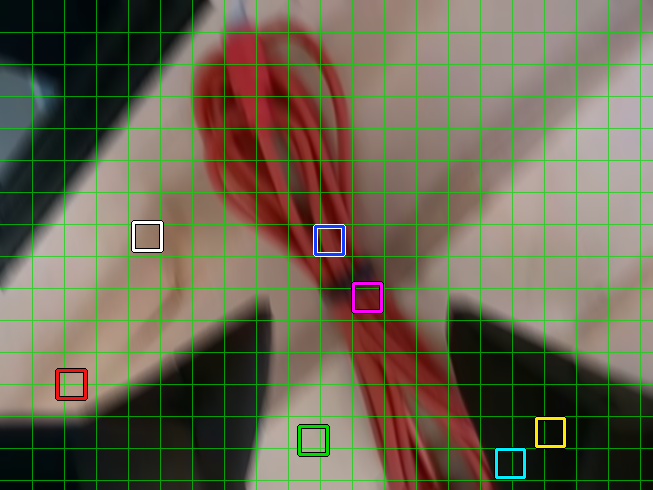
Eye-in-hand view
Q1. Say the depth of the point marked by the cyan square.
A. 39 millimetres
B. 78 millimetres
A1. B.

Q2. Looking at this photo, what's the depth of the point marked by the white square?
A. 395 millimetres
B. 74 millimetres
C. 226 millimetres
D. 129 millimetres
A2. D.

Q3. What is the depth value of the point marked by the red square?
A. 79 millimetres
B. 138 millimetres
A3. B.

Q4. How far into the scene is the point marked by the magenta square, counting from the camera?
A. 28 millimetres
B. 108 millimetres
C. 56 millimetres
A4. B.

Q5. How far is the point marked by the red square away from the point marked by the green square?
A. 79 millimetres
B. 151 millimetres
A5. A.

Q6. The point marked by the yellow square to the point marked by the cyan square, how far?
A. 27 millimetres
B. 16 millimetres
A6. B.

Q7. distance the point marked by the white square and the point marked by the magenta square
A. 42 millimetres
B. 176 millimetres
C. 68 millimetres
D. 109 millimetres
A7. C.

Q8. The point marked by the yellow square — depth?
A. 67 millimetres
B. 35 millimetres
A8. A.

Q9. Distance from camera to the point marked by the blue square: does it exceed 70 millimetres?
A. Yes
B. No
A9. A.

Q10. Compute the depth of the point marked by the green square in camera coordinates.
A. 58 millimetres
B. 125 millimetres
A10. B.

